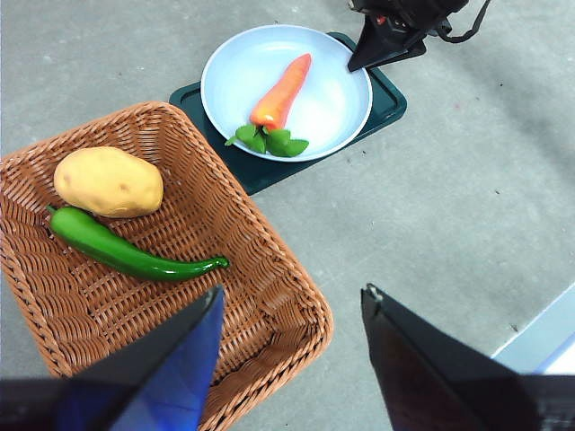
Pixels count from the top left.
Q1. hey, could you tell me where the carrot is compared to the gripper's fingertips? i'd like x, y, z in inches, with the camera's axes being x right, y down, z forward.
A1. [-1.0, -5.4, 12.0]

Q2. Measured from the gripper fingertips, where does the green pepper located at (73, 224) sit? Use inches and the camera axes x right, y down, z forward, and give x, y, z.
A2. [-7.6, -0.8, 8.9]

